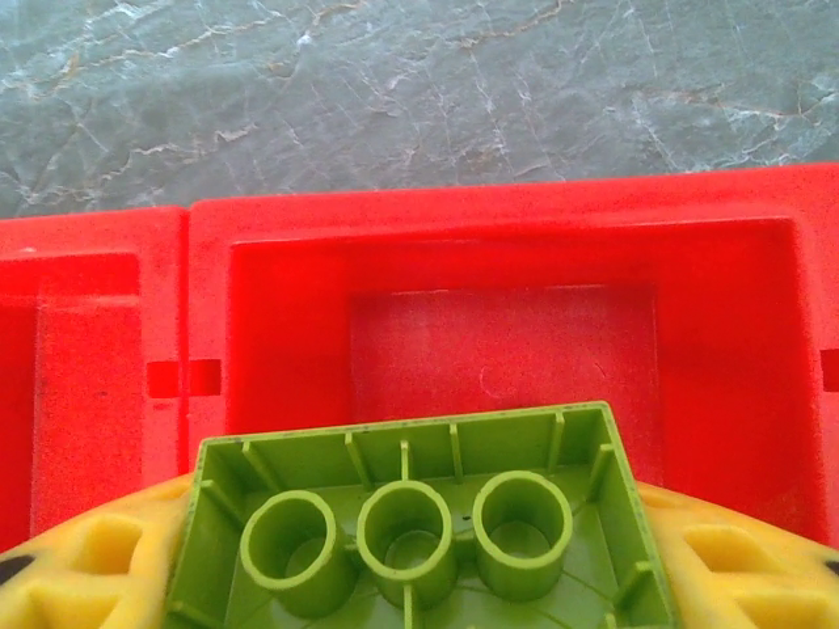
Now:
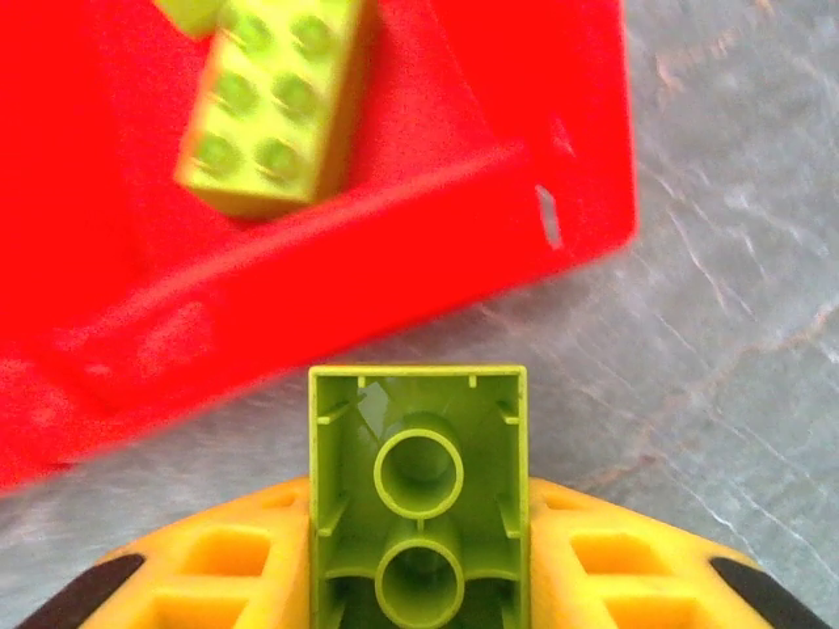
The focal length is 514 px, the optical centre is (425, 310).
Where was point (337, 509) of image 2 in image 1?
on the gripper
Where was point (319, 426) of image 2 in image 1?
moved
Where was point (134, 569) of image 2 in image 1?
on the gripper
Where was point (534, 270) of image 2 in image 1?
moved
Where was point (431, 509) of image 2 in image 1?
moved
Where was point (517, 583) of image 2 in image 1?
on the gripper
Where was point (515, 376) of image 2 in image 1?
moved
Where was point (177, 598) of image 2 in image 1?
on the gripper
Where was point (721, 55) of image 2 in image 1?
out of view
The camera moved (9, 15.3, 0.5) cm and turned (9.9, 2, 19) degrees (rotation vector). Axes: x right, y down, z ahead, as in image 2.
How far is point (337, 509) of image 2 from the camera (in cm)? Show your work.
Same point in image 1: it moves with the camera, so can't triangulate
Depth by eye ≈ 8.5 cm
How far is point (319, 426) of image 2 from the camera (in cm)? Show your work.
Same point in image 1: it moved, so can't triangulate
Depth by eye ≈ 8.0 cm
